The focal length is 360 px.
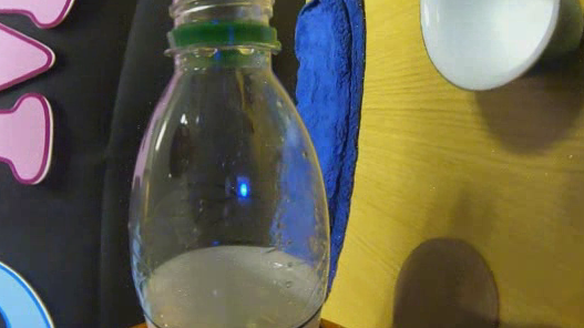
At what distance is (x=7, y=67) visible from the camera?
0.987 feet

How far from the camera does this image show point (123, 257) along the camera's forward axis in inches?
15.34

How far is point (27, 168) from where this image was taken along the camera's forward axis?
1.064 ft

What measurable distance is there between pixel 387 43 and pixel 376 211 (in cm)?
14.6

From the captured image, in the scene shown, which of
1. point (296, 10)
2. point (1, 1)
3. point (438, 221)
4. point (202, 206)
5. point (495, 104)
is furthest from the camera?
point (296, 10)

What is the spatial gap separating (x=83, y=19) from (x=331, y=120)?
321 mm

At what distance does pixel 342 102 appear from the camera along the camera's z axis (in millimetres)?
307

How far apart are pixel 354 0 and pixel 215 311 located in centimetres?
31.8

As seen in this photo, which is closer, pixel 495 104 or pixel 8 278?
pixel 495 104

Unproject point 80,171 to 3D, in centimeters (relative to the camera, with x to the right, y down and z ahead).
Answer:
(-24.2, 1.0, 35.6)

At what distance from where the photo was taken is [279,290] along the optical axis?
0.302ft

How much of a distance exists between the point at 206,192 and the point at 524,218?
0.134 metres

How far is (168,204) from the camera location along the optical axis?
0.086m

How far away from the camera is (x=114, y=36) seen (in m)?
0.360

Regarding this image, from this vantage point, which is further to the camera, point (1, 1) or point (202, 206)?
point (1, 1)

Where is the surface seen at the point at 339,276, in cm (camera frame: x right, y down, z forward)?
(4.4, 10.9, 29.2)

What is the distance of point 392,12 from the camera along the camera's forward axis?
25.3 centimetres

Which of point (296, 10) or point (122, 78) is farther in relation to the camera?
point (296, 10)

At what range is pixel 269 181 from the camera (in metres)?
0.089

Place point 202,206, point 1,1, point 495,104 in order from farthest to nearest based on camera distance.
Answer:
point 1,1 > point 495,104 > point 202,206

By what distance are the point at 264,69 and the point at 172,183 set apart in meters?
0.042

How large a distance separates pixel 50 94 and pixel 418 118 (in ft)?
1.240

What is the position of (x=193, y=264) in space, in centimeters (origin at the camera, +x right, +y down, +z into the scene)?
(-2.5, 3.0, 8.6)
